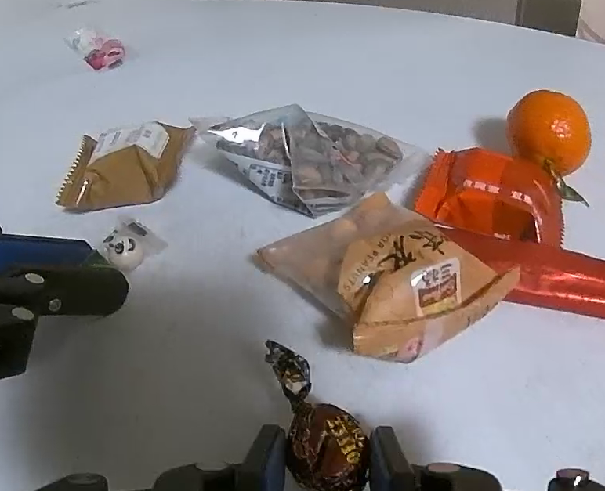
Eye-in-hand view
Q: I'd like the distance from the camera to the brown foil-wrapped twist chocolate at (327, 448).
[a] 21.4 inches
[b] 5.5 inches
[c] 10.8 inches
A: b
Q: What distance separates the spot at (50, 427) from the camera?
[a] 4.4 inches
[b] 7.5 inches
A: b
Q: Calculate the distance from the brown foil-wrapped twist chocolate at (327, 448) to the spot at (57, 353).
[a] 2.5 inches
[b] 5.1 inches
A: b
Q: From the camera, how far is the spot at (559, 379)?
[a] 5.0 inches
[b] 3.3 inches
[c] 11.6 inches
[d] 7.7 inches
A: d
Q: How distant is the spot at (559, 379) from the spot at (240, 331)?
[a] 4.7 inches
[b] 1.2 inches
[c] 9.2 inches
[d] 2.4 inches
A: a
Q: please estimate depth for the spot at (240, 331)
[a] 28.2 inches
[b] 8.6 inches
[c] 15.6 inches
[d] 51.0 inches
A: b
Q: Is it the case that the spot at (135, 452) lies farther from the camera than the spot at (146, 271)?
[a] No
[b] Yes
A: a
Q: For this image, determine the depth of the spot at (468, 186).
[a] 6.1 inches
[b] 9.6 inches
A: b
